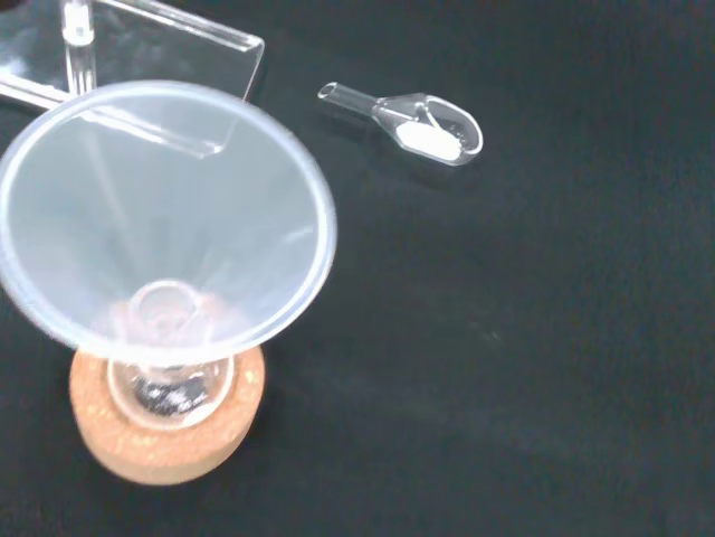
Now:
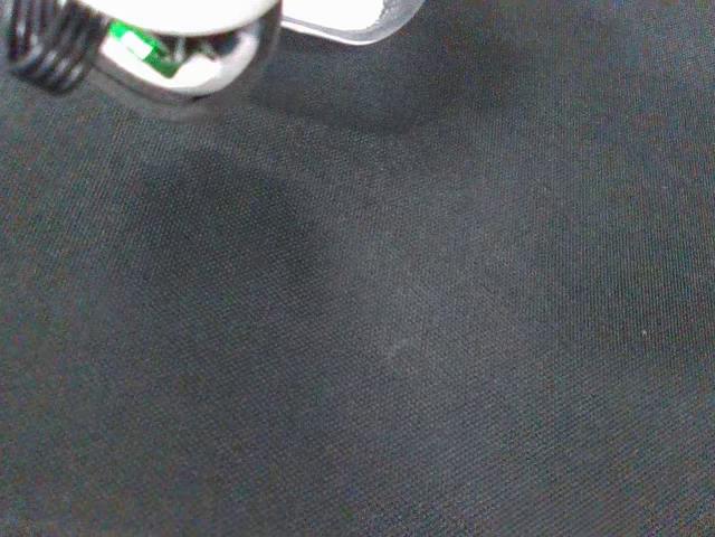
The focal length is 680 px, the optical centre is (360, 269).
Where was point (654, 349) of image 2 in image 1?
[554, 264]
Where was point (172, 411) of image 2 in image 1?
[411, 263]
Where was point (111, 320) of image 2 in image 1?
[391, 237]
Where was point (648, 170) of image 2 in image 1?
[558, 208]
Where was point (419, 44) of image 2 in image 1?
[478, 158]
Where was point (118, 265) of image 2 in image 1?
[391, 222]
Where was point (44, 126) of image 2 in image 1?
[363, 179]
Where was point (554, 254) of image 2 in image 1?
[523, 232]
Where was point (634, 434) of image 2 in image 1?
[545, 287]
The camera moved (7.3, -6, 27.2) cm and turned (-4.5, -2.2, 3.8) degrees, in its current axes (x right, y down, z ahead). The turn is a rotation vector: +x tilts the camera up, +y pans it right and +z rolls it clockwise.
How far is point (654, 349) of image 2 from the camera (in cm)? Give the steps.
Same point in image 1: (554, 264)
Lens distortion: small
Corrected for the turn = (554, 264) rotated by (4.5, 2.2, -3.8) degrees = (581, 196)
Shift in y = 196 - 349 = -153 px
Pixels from centre = 196 - 269 = -73 px
Depth = (focal length * move down - pixels from centre * move ahead) / shift = (680 * (-6) - (-73) * 27.2) / (-153) = (-4080 - (-1985.6)) / (-153) = -2094.4 / (-153) = 13.7 cm
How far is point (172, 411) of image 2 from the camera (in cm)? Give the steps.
Same point in image 1: (411, 263)
Lens distortion: small
Corrected for the turn = (411, 263) rotated by (4.5, 2.2, -3.8) degrees = (435, 205)
Shift in x = 435 - 172 = 263 px
Pixels from centre = 435 - 360 = 75 px
Depth = (focal length * move right - pixels from centre * move ahead) / shift = (680 * 7.3 - 75 * 27.2) / 263 = (4964 - 2040) / 263 = 2924 / 263 = 11.1 cm
